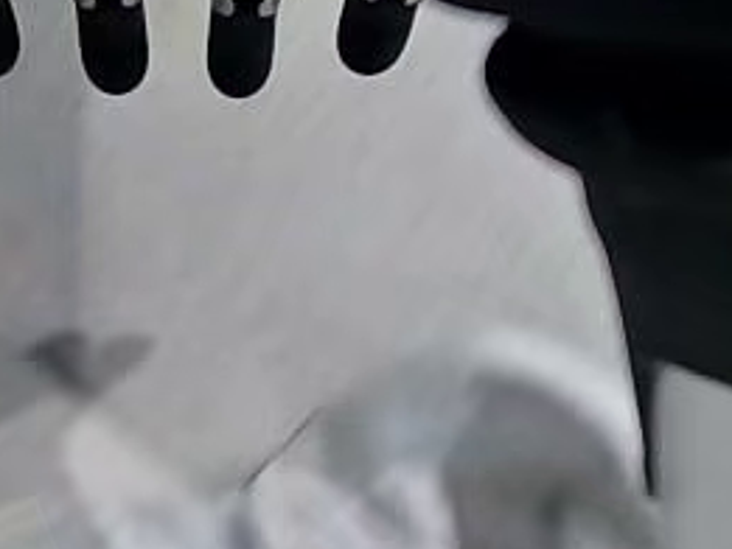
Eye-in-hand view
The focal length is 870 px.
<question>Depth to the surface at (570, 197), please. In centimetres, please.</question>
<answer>approx. 25.2 centimetres</answer>
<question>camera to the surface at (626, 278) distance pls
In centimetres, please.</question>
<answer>approx. 8.7 centimetres</answer>
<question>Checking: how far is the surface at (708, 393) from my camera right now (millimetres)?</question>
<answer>approx. 88 millimetres</answer>
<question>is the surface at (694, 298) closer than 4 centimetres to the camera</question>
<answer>no</answer>
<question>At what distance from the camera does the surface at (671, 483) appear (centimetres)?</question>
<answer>approx. 10.0 centimetres</answer>
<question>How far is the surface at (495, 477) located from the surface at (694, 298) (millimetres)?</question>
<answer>approx. 174 millimetres</answer>
